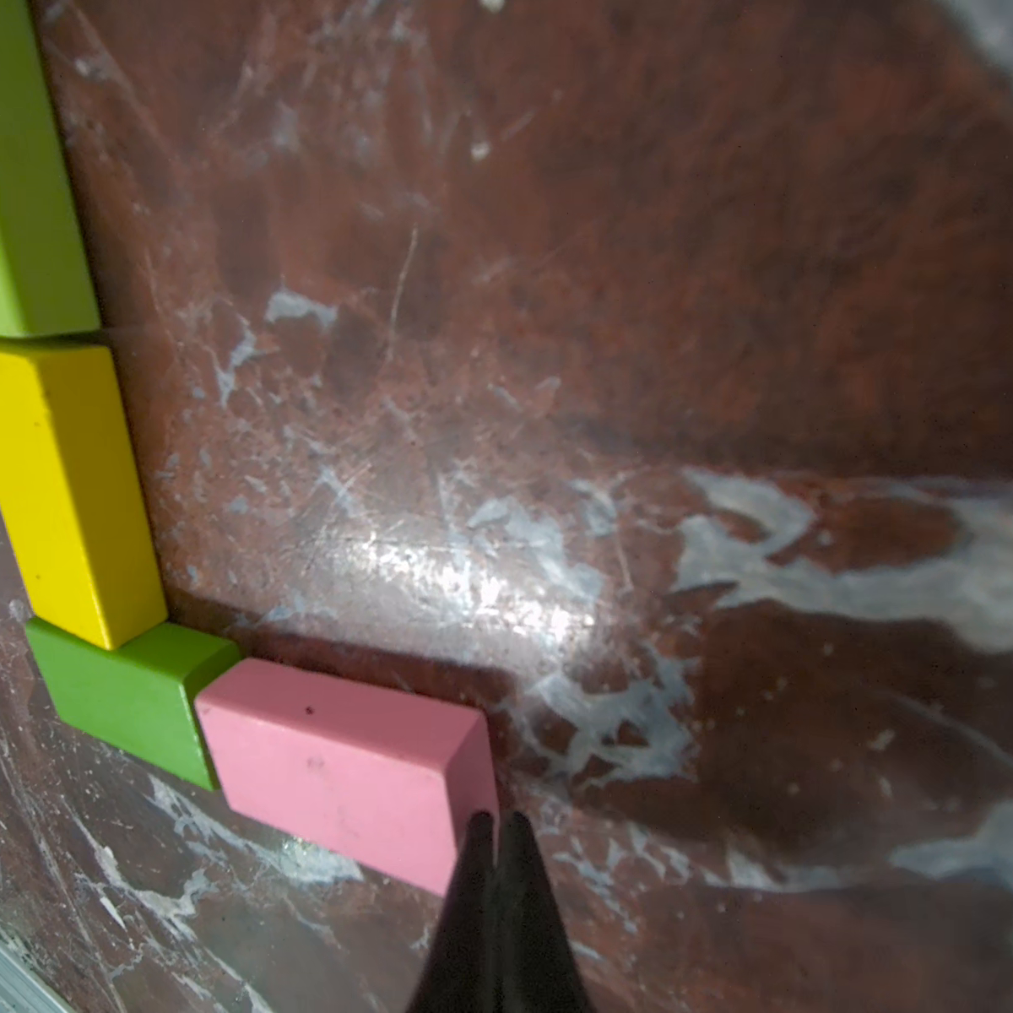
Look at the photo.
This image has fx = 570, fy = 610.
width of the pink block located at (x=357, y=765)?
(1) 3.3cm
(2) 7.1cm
1
